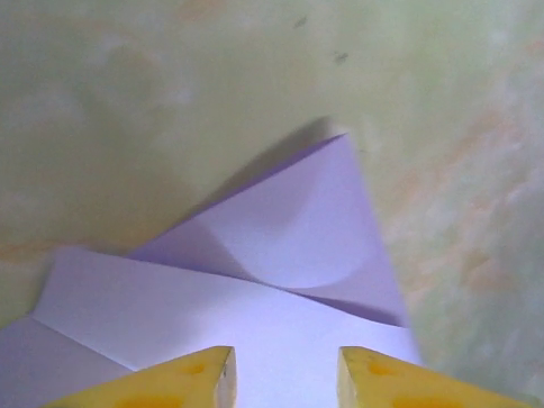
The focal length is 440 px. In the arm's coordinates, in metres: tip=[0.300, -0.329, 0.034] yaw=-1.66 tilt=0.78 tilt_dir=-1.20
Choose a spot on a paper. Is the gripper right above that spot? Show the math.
Paper: at (299, 230)
Where the gripper would land: (230, 307)
Error right in the picture ~ 0.023 m
Error up in the picture ~ 0.016 m
Picture right, in the arm's axes = (cos(yaw), sin(yaw)) = (cos(-1.66), sin(-1.66)) = (-0.089, -0.996)
Picture up, in the arm's axes = (-sin(yaw), cos(yaw)) = (0.996, -0.089)
Move = error right * picture right + error up * picture up = 0.023 * (-0.089, -0.996) + 0.016 * (0.996, -0.089) = (0.014, -0.024) m
Goal = tip + move = (0.300, -0.329) + (0.014, -0.024) = (0.314, -0.353) m
Length of the move = sqrt(0.014**2 + (-0.024)**2) = 0.028 m
Lined up (within 0.02 m)? 0.028 >= 0.02, so no
